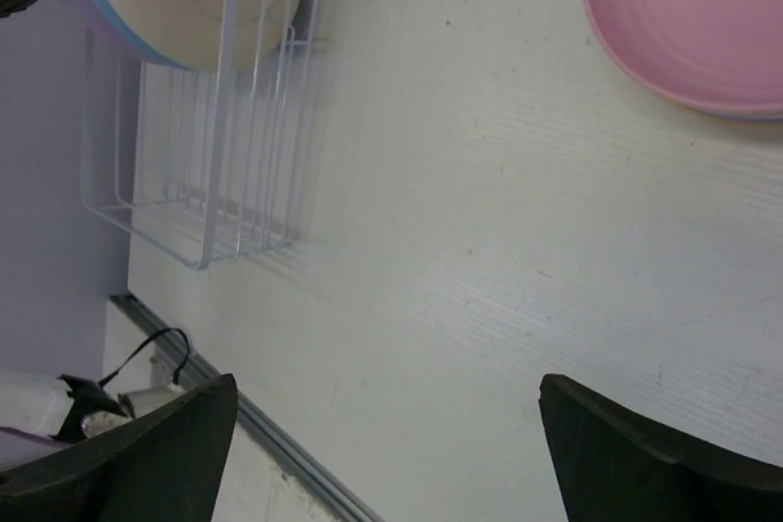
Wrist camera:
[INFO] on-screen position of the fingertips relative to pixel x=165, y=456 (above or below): above
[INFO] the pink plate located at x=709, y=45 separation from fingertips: 240 millimeters
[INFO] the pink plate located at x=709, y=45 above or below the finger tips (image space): above
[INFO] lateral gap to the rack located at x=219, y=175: 142 millimeters left
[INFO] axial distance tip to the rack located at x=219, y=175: 286 millimeters
